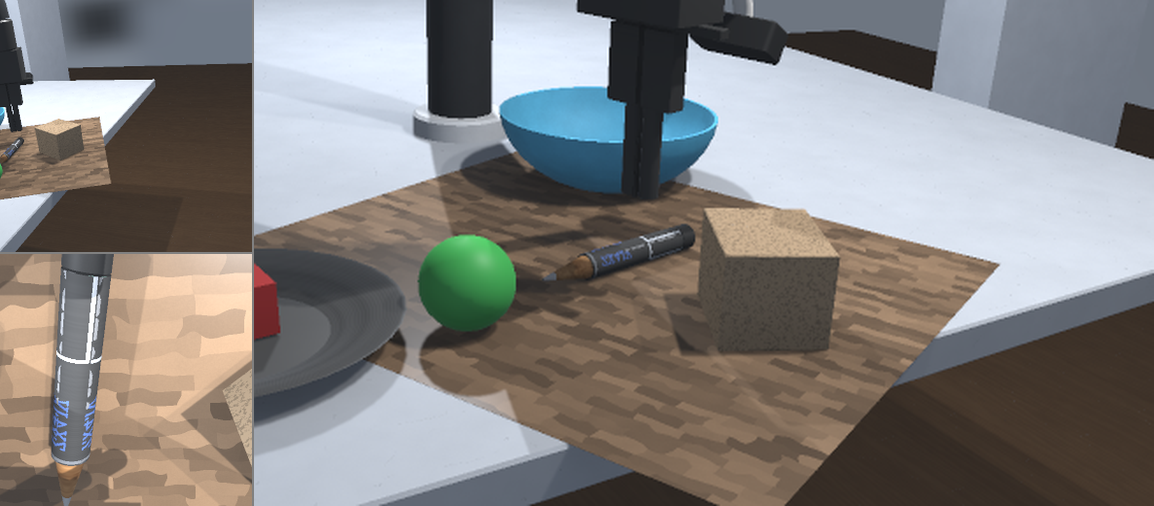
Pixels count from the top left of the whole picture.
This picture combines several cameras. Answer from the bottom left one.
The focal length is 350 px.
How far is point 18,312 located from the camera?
0.151 meters

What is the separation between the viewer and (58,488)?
0.628 feet

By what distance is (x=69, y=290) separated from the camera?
0.128 meters

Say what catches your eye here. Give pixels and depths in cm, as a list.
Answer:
- marker [79, 349]: 13.6 cm

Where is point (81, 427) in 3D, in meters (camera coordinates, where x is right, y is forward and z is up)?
(-0.019, 0.153, -0.021)

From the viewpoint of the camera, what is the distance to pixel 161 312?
0.147m

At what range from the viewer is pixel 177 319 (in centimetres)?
14.7

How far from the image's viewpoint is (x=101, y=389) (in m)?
0.164

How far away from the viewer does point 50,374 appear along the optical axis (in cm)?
16.2

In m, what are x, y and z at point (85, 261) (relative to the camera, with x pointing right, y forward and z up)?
(-0.014, 0.123, 0.040)

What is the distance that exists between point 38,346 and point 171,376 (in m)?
0.060

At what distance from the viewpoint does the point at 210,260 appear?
0.137 meters
